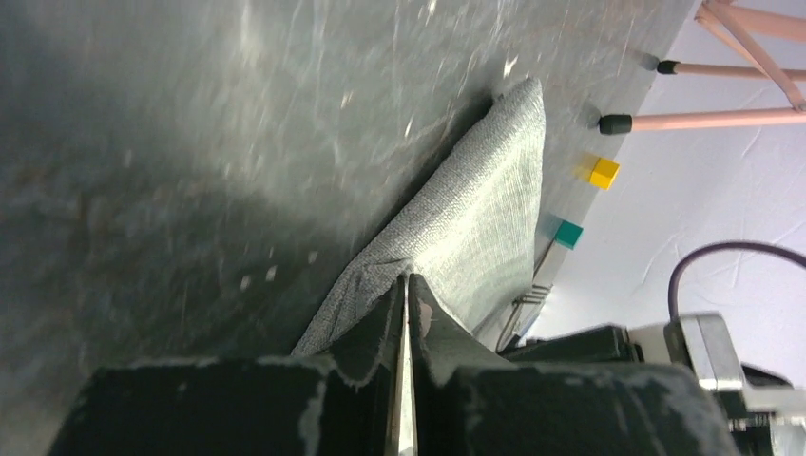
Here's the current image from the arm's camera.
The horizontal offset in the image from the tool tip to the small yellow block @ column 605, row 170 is ten inches right.
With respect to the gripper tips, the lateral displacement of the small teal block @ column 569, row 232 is eight inches right.
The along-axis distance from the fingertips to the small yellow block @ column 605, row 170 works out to twelve inches.
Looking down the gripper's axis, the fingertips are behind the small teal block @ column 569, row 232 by nine inches.
